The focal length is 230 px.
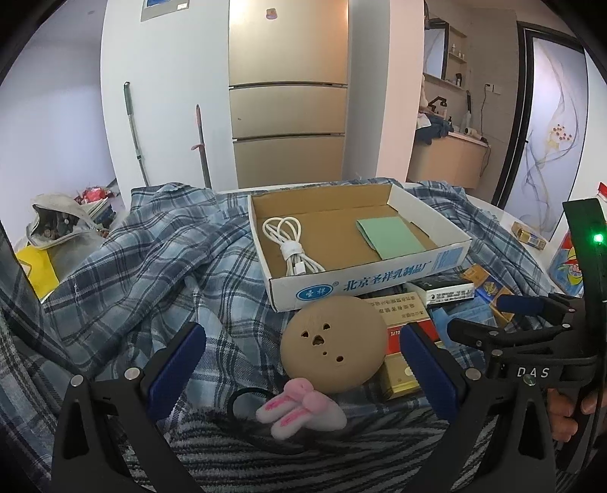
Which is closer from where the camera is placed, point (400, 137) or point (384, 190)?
point (384, 190)

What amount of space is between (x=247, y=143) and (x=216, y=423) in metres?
1.03

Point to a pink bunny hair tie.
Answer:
(300, 412)

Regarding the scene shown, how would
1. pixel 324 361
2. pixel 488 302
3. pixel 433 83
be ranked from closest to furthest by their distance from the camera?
1. pixel 324 361
2. pixel 488 302
3. pixel 433 83

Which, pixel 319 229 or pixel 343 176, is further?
pixel 343 176

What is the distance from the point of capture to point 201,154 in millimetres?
1047

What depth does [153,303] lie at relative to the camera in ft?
0.58

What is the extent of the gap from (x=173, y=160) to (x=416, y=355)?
65.32 inches

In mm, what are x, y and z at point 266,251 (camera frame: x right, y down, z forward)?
(-42, -5, 267)

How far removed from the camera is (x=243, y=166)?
38.76 inches

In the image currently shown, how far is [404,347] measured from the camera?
0.333 ft

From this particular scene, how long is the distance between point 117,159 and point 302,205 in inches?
63.90

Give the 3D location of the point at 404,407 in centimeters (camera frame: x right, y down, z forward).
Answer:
(7.2, 10.7, 12.8)

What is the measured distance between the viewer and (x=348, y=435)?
11.1 centimetres

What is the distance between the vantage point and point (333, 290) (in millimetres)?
194

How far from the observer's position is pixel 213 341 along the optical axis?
16.1 centimetres

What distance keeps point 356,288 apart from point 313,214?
0.17 metres

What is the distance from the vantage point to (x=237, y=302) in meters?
0.20
